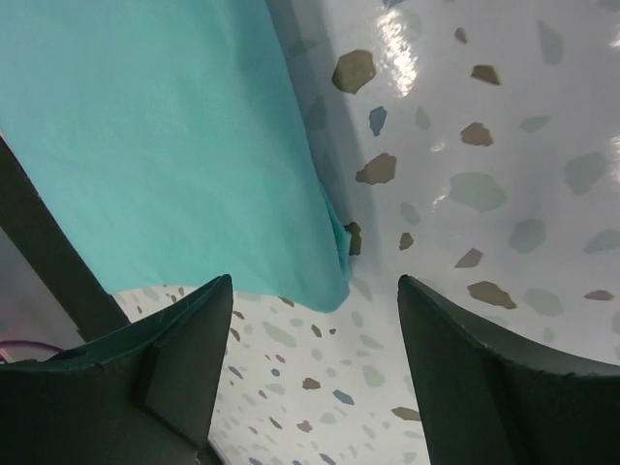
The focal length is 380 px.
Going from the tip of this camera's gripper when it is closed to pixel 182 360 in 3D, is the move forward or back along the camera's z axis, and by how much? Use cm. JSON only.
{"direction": "back", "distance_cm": 5.5}

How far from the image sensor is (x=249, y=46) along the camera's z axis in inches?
5.22

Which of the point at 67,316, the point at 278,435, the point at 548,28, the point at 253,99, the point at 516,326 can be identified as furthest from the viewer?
the point at 67,316

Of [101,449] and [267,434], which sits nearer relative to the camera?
[101,449]

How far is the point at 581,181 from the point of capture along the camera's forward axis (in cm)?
12.8

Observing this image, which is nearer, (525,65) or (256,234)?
(525,65)

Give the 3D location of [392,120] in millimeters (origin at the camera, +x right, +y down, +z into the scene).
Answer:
(29, -46, 148)

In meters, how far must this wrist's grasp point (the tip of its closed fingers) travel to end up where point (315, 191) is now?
0.040

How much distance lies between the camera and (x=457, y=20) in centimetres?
12.1

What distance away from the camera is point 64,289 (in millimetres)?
399

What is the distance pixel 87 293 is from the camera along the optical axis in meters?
0.378

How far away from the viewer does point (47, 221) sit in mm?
338

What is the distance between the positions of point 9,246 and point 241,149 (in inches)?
15.64

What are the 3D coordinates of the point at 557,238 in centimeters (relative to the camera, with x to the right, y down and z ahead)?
(9.0, 0.0, 14.1)

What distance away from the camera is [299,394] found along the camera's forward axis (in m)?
0.290

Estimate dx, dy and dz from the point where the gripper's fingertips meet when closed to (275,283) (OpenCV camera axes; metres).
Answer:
(-0.020, 0.005, 0.049)

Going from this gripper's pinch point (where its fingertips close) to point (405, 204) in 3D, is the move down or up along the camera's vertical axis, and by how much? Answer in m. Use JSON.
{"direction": "up", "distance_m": 0.032}

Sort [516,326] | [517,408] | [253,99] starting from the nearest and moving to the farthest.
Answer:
[517,408], [253,99], [516,326]

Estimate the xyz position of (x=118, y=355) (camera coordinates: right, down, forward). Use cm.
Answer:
(-3.8, 2.2, 7.3)

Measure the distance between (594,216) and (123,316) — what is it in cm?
38.4

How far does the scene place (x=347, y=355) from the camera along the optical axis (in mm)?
237

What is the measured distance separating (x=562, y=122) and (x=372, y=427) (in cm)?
22.7

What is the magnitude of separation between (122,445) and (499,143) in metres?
0.139

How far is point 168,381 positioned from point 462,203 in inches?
4.81

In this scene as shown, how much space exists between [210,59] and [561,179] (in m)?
0.133

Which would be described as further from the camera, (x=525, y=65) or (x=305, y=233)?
(x=305, y=233)

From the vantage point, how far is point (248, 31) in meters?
0.131
